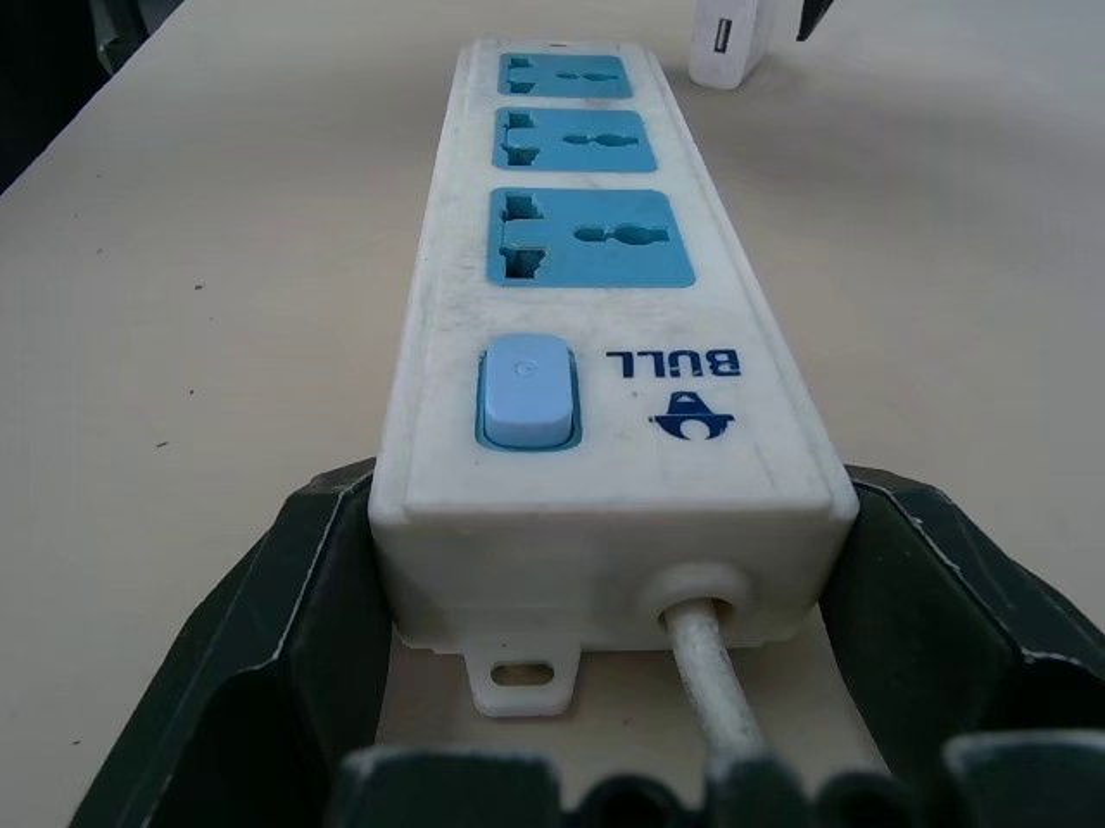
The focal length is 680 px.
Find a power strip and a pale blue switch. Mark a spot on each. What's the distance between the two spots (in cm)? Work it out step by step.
Power strip: pixel (608, 456), depth ≈ 7.6 cm
Pale blue switch: pixel (527, 366), depth ≈ 8.1 cm
Offset in the image plane ≈ 1.4 cm
Depth offset = 8.1 - 7.6 = 0.5 cm
Straight-line distance = √(offset in the image plane² + depth offset²) = √(1.4² + 0.5²) = 1.5 cm
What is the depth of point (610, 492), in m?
0.07
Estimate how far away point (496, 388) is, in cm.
7.8
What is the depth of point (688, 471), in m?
0.07
